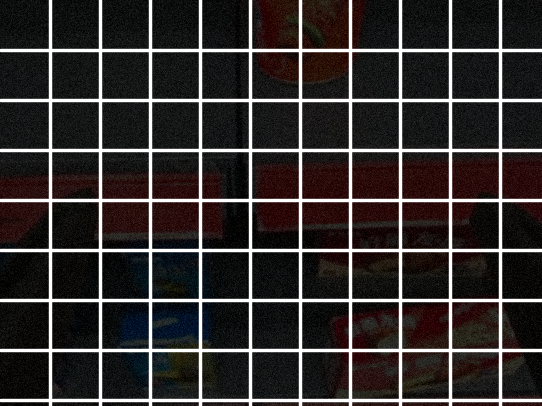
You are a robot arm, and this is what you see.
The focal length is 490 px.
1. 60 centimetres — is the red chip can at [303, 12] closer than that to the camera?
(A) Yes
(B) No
A
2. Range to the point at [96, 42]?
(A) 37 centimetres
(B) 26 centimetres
A
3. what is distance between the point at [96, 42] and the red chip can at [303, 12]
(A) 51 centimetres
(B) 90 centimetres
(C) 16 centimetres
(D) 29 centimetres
C
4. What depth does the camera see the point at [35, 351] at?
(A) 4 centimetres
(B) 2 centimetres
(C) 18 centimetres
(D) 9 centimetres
D
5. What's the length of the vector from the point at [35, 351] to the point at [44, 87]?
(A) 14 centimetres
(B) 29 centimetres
B
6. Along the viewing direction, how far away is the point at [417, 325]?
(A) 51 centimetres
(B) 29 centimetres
A
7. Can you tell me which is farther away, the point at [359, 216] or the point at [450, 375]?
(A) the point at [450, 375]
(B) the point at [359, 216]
A
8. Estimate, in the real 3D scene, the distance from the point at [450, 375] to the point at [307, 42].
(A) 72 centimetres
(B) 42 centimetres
B
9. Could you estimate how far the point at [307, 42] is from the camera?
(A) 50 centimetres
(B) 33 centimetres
B
